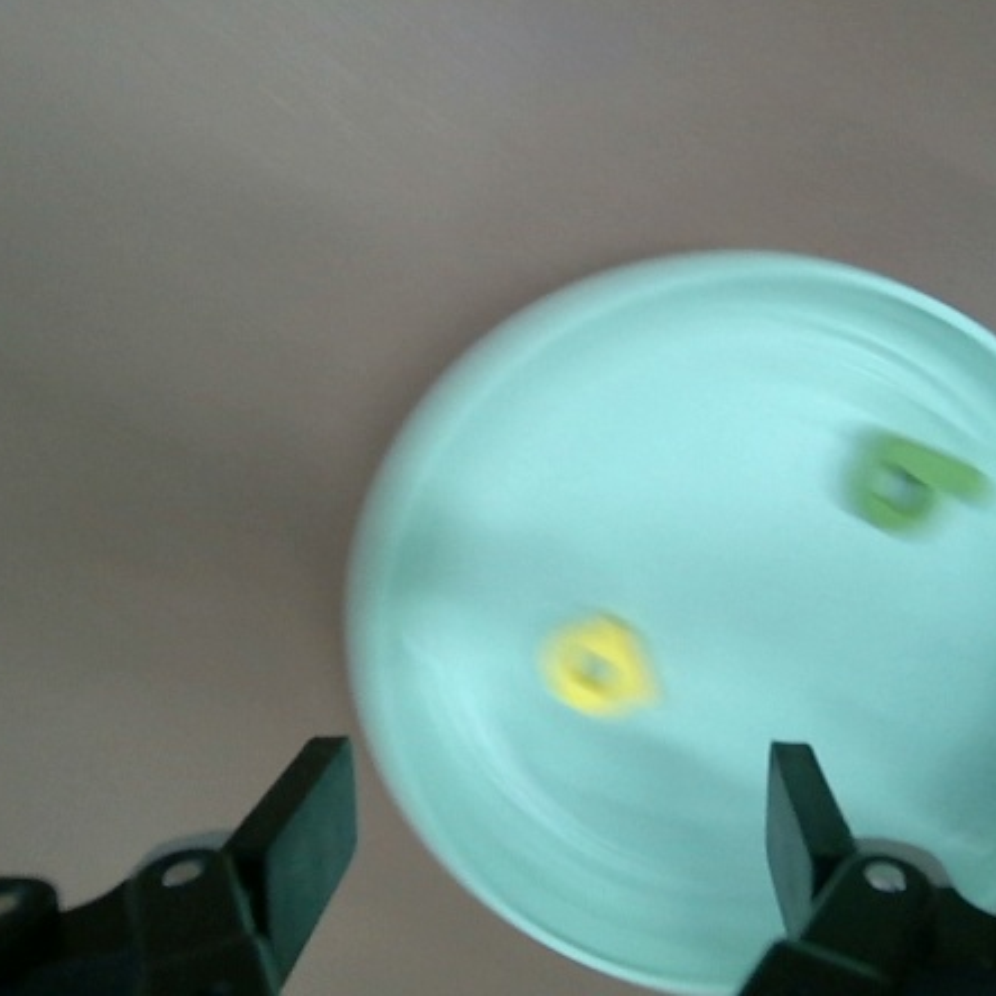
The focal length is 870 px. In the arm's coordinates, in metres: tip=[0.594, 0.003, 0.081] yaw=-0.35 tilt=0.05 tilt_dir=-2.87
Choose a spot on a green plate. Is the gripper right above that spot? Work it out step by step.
Green plate: pixel (754, 365)
Going straight down, the gripper lands at: (594, 634)
Gap right in the image ≈ 0.043 m
Gap up in the image ≈ 0.073 m
Image right, in the arm's axes = (cos(yaw), sin(yaw)) = (cos(-0.35), sin(-0.35)) = (0.939, -0.343)
Image up, in the arm's axes = (-sin(yaw), cos(yaw)) = (0.343, 0.939)
Move = gap right × image right + gap up × image up = 0.043 × (0.939, -0.343) + 0.073 × (0.343, 0.939) = (0.065, 0.054) m
Target = tip + move = (0.594, 0.003) + (0.065, 0.054) = (0.659, 0.057) m
Distance to move = √(0.065² + 0.054²) = 0.085 m
Lined up (within 0.02 m)? 0.085 ≥ 0.02, so no
